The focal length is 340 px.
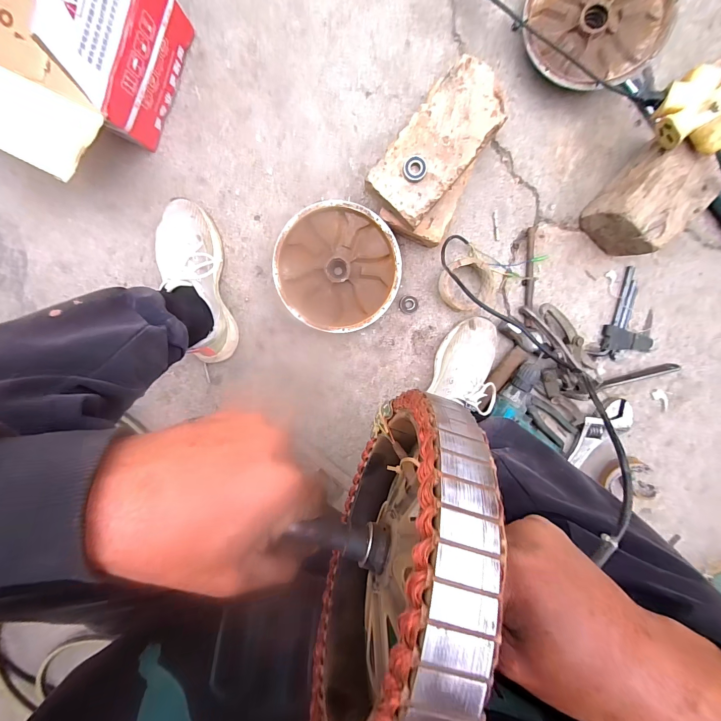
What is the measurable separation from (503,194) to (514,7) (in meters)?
0.282

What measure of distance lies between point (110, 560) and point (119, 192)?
0.671 meters

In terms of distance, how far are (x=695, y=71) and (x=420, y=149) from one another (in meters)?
0.384

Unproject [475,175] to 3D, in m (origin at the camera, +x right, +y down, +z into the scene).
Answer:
(0.203, -0.326, 0.595)

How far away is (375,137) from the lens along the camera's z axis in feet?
1.928

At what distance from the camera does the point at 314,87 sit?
57.3 cm

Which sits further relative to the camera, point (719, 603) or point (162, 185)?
point (162, 185)

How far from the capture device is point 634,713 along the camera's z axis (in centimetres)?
15.3

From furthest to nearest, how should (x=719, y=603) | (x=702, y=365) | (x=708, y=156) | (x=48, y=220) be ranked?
(x=702, y=365) → (x=48, y=220) → (x=708, y=156) → (x=719, y=603)

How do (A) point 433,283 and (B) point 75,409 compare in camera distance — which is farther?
(A) point 433,283

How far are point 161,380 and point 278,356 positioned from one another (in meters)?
0.228

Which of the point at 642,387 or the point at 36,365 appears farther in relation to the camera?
the point at 642,387

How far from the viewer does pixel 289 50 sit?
0.565 metres

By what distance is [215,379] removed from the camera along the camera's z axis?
648 mm

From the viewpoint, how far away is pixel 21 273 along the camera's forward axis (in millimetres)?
604

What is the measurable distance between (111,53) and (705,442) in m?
1.228

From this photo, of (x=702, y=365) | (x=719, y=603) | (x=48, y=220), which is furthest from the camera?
(x=702, y=365)

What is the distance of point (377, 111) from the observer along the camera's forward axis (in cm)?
57.8

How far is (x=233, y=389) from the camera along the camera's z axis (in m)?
0.650

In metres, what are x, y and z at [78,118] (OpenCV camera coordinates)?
(-0.385, -0.331, 0.461)

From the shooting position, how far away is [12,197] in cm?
58.4

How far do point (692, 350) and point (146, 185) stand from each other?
42.33 inches

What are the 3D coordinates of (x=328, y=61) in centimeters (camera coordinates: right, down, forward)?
(-5.4, -50.3, 56.7)
